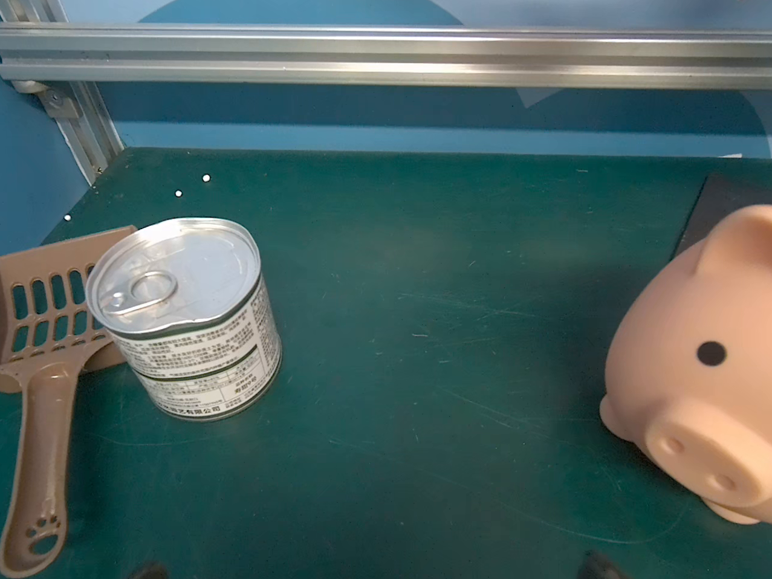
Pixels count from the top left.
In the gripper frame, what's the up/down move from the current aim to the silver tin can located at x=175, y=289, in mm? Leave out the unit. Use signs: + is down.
-20

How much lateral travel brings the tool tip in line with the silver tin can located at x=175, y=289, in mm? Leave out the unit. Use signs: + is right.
-81

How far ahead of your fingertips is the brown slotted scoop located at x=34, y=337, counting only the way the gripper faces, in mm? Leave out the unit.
141

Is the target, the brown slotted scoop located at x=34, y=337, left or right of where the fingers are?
left

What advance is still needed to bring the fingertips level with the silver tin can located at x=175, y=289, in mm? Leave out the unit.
95

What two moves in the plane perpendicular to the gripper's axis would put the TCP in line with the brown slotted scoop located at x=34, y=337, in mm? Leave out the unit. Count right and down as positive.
(-193, 28)

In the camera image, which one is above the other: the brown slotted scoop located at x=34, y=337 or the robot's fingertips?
the brown slotted scoop located at x=34, y=337

